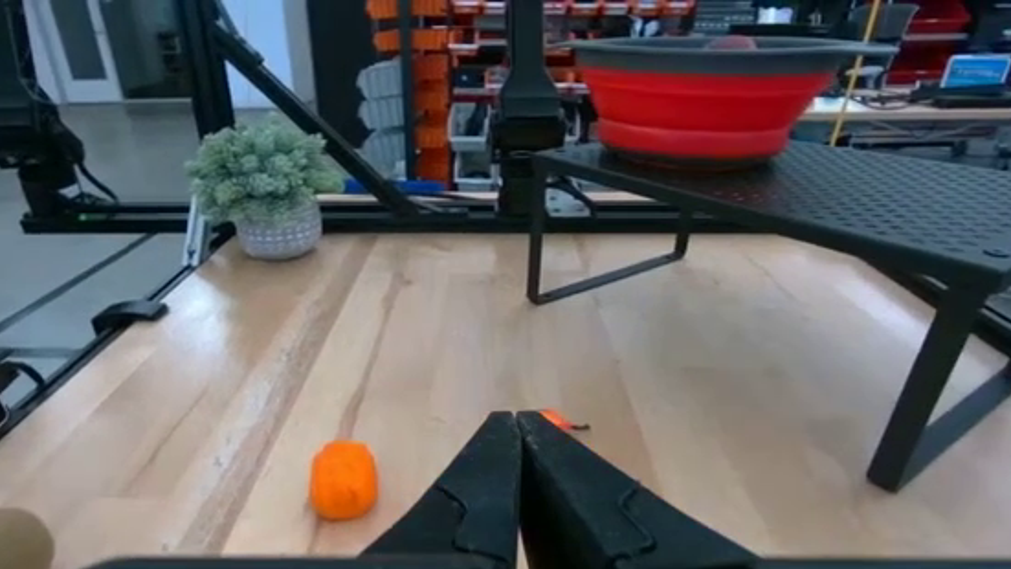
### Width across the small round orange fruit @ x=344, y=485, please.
~3.5 centimeters

